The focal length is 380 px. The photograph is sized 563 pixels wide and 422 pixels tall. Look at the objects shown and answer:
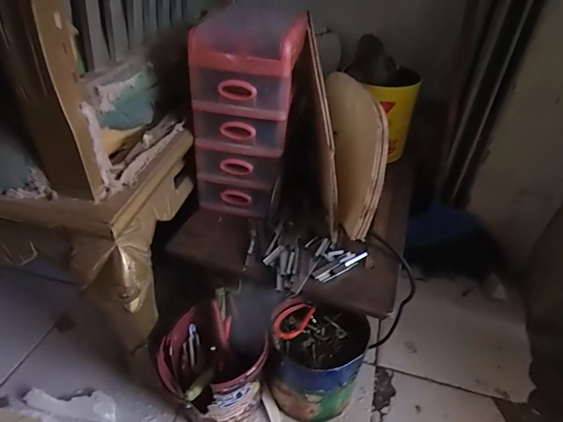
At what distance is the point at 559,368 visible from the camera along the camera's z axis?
651 millimetres

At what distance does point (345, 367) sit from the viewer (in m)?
0.520

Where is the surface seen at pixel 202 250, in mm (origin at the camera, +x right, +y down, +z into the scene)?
(-116, 57, 556)

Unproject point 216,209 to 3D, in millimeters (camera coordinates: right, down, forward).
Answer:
(-103, -3, 605)

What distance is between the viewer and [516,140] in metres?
0.726

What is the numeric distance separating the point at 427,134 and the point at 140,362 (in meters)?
0.696

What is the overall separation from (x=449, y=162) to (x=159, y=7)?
1.964ft

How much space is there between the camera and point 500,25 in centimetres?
63.6

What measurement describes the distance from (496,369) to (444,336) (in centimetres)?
9.9

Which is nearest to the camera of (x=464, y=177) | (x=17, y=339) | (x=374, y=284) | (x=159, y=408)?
(x=374, y=284)

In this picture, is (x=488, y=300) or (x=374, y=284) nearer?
(x=374, y=284)

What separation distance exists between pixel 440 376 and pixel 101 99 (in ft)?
2.257

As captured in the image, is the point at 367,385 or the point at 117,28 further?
the point at 367,385

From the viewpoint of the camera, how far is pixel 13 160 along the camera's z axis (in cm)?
39.0

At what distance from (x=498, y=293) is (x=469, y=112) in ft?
1.236

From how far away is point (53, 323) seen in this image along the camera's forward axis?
69.8cm

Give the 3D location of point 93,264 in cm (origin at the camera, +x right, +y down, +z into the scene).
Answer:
(-21.3, 6.1, 43.2)

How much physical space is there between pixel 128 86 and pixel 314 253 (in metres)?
0.326

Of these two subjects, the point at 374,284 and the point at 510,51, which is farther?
the point at 510,51

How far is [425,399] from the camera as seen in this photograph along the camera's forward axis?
2.098ft

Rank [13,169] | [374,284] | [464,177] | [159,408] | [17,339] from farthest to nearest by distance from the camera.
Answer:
[464,177] → [17,339] → [159,408] → [374,284] → [13,169]

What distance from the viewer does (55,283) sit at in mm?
768

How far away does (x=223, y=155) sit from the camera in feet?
1.787
